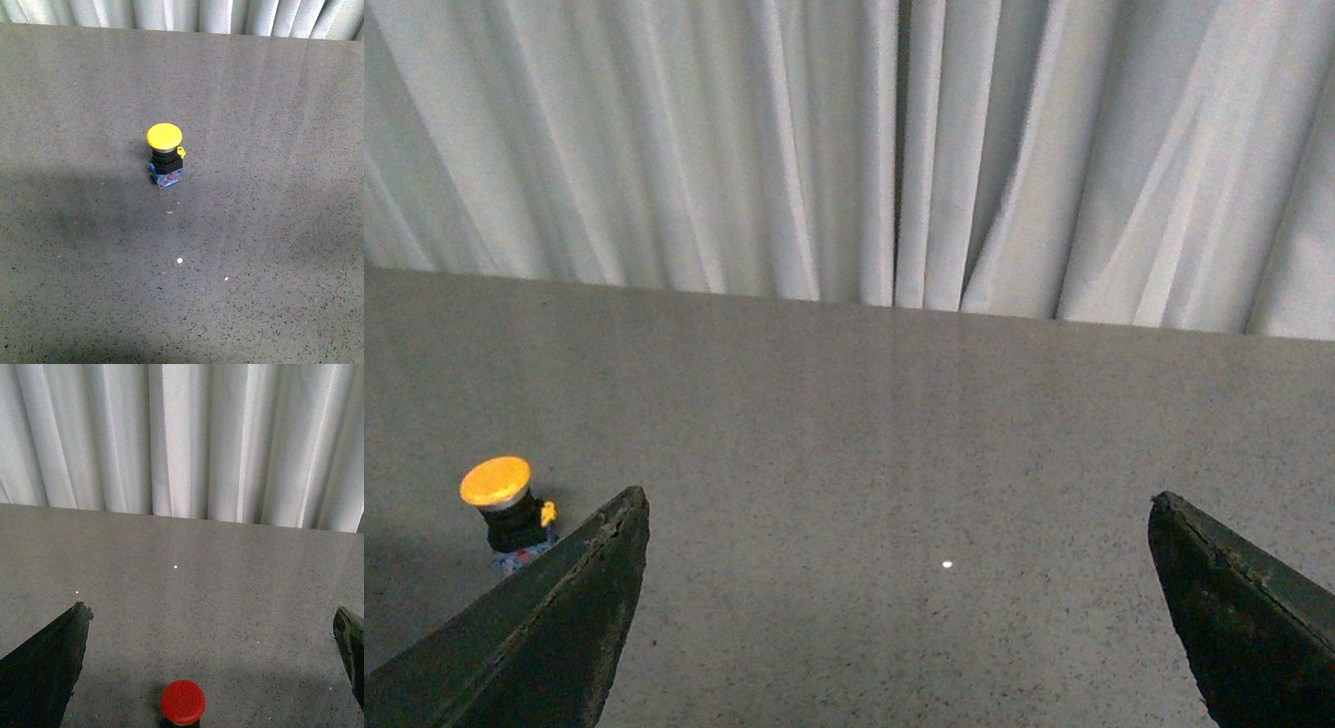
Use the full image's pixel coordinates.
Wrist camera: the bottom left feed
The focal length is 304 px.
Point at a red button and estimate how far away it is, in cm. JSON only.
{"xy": [183, 702], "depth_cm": 25.6}
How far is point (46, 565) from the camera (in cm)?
54.8
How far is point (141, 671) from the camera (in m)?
0.360
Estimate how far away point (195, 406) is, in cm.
59.5
